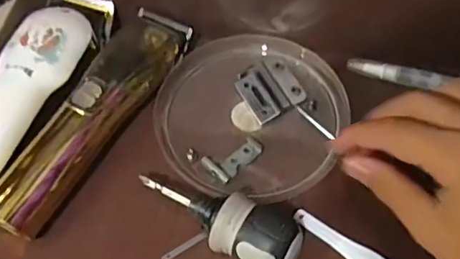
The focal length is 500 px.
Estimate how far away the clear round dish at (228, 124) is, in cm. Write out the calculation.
Endpoints: (153, 117), (351, 117)
Real size ≈ 14.1 cm
Size in pixels = 351 − 153 = 198 px
Distance = focal length × real size / size in pixels = 500 × 14.1 / 198 = 35.6 cm
